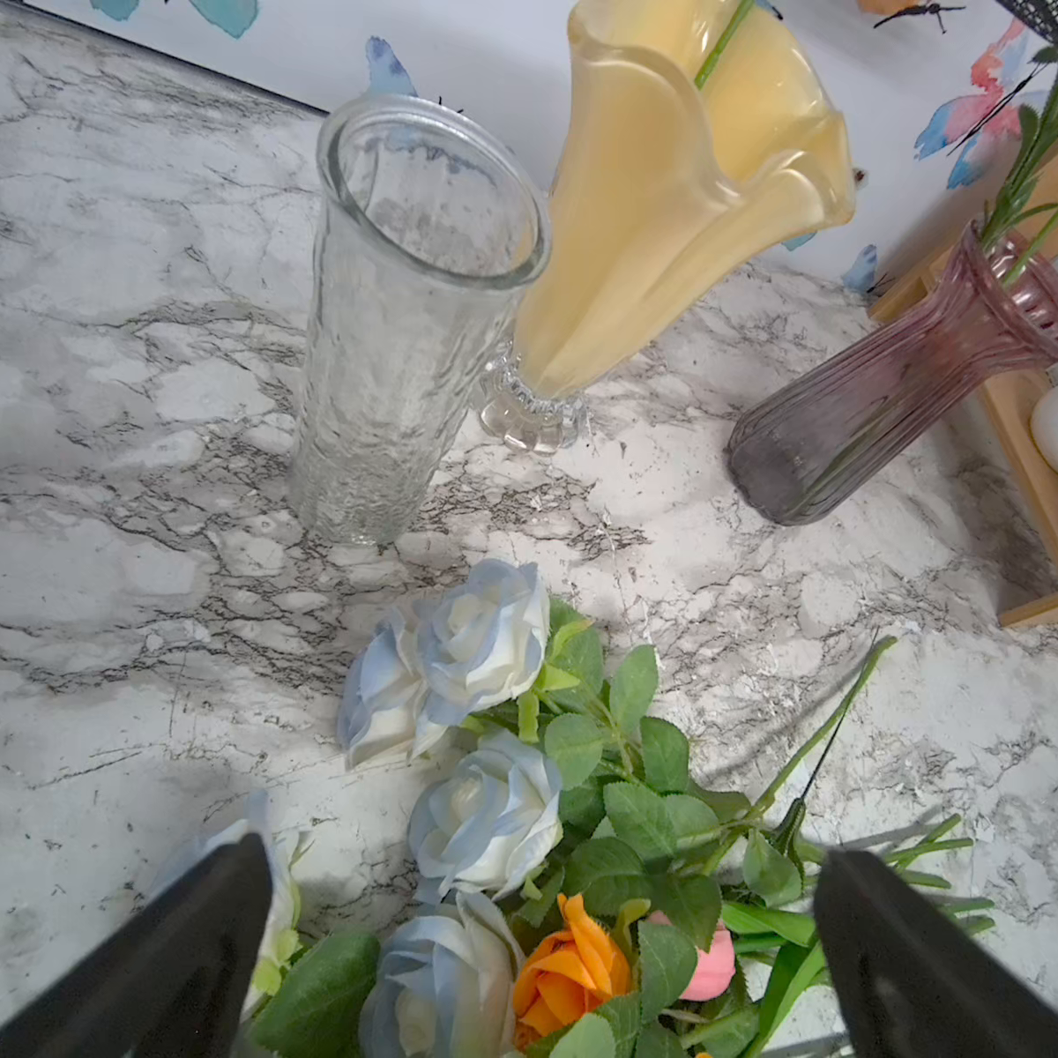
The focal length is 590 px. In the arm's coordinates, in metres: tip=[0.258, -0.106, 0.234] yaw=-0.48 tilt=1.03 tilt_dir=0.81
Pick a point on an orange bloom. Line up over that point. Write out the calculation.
Orange bloom: at (576, 972)
Going straight down, the gripper lands at: (340, 881)
Error right in the image ≈ 0.072 m
Error up in the image ≈ -0.027 m
Image right, in the arm's axes = (cos(yaw), sin(yaw)) = (cos(-0.48), sin(-0.48)) = (0.887, -0.462)
Image up, in the arm's axes = (-sin(yaw), cos(yaw)) = (0.462, 0.887)
Move = error right × image right + error up × image up = 0.072 × (0.887, -0.462) + (-0.027) × (0.462, 0.887) = (0.051, -0.057) m
Target = tip + move = (0.258, -0.106) + (0.051, -0.057) = (0.309, -0.163) m
Distance to move = √(0.051² + (-0.057)²) = 0.076 m
Lined up before moving (within 0.02 m)? 0.076 ≥ 0.02, so no
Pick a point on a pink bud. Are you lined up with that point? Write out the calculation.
Pink bud: at (718, 964)
Going straight down, the gripper lands at: (340, 881)
Error right in the image ≈ 0.144 m
Error up in the image ≈ -0.028 m
Image right, in the arm's axes = (cos(yaw), sin(yaw)) = (cos(-0.48), sin(-0.48)) = (0.887, -0.462)
Image up, in the arm's axes = (-sin(yaw), cos(yaw)) = (0.462, 0.887)
Move = error right × image right + error up × image up = 0.144 × (0.887, -0.462) + (-0.028) × (0.462, 0.887) = (0.115, -0.091) m
Target = tip + move = (0.258, -0.106) + (0.115, -0.091) = (0.373, -0.197) m
Distance to move = √(0.115² + (-0.091)²) = 0.147 m
Lined up (within 0.02 m)? 0.147 ≥ 0.02, so no
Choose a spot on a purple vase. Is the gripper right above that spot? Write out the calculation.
Purple vase: at (811, 443)
Going straight down, the gripper lands at: (340, 881)
Error right in the image ≈ 0.269 m
Error up in the image ≈ 0.253 m
Image right, in the arm's axes = (cos(yaw), sin(yaw)) = (cos(-0.48), sin(-0.48)) = (0.887, -0.462)
Image up, in the arm's axes = (-sin(yaw), cos(yaw)) = (0.462, 0.887)
Move = error right × image right + error up × image up = 0.269 × (0.887, -0.462) + 0.253 × (0.462, 0.887) = (0.355, 0.100) m
Target = tip + move = (0.258, -0.106) + (0.355, 0.100) = (0.613, -0.006) m
Distance to move = √(0.355² + 0.100²) = 0.369 m
Lined up (within 0.02 m)? 0.369 ≥ 0.02, so no
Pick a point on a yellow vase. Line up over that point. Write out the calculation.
Yellow vase: at (694, 174)
Going straight down, the gripper lands at: (340, 881)
Error right in the image ≈ 0.062 m
Error up in the image ≈ 0.214 m
Image right, in the arm's axes = (cos(yaw), sin(yaw)) = (cos(-0.48), sin(-0.48)) = (0.887, -0.462)
Image up, in the arm's axes = (-sin(yaw), cos(yaw)) = (0.462, 0.887)
Move = error right × image right + error up × image up = 0.062 × (0.887, -0.462) + 0.214 × (0.462, 0.887) = (0.154, 0.161) m
Target = tip + move = (0.258, -0.106) + (0.154, 0.161) = (0.412, 0.055) m
Distance to move = √(0.154² + 0.161²) = 0.223 m
Lined up before moving (within 0.02 m)? 0.223 ≥ 0.02, so no
